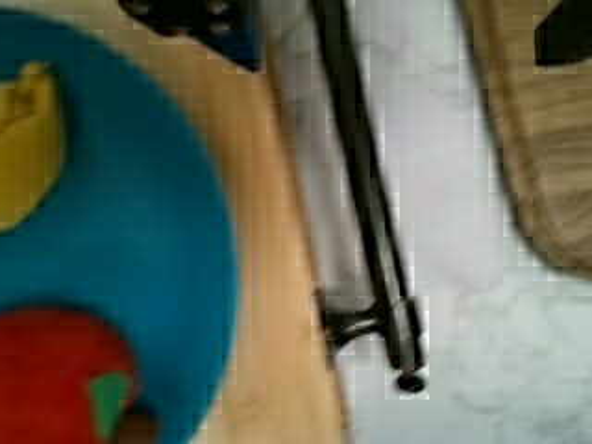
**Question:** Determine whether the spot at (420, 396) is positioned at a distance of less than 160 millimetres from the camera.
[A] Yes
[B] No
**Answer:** B

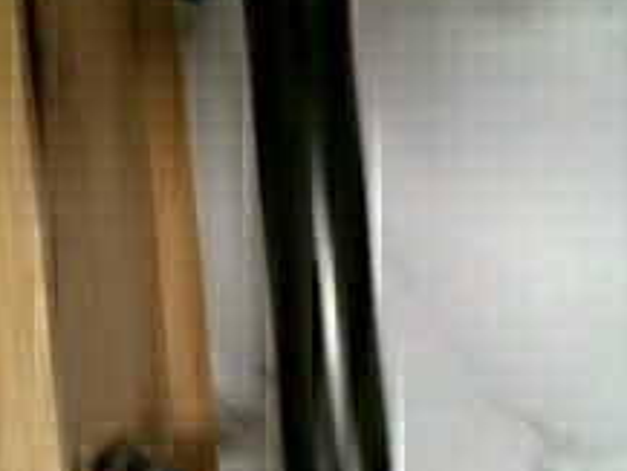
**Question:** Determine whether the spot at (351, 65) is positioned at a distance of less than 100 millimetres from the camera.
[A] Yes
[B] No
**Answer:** B

